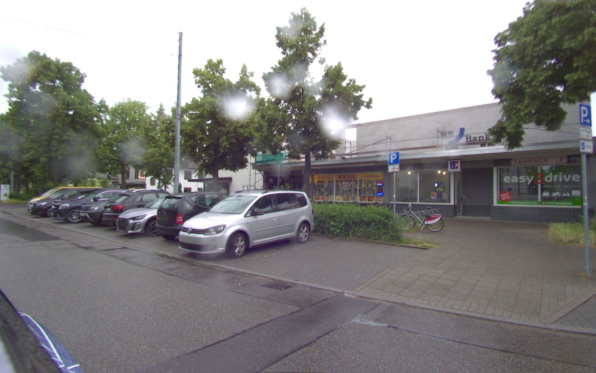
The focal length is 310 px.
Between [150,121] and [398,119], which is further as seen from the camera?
[150,121]

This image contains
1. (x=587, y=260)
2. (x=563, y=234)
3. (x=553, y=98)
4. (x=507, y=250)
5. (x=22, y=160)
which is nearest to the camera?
(x=587, y=260)

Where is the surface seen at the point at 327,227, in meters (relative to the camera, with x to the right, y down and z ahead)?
(1.19, 1.43, 10.91)

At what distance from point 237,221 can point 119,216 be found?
19.7 ft

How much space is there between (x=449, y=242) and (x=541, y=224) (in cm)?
852

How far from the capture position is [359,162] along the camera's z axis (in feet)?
69.1

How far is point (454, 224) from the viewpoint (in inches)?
604

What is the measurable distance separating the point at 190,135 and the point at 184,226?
13740mm

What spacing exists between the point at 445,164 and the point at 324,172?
28.7ft

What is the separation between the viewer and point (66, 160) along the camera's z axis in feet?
95.9

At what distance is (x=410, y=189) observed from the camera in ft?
66.6

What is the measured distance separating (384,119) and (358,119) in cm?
354

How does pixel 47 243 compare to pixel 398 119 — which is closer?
pixel 47 243

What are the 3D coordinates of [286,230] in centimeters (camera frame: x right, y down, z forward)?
(-18, 126, 895)

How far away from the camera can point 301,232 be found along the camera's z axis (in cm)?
956

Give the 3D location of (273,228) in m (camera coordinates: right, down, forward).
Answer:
(-0.56, 1.15, 8.52)

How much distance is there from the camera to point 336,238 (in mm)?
10541

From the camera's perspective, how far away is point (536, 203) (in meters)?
16.0

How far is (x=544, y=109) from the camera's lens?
10120 millimetres

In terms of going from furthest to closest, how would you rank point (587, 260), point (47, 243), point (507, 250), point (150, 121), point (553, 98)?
1. point (150, 121)
2. point (553, 98)
3. point (47, 243)
4. point (507, 250)
5. point (587, 260)

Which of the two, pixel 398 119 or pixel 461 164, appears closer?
pixel 461 164

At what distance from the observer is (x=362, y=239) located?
1016 cm

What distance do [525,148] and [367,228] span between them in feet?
34.3
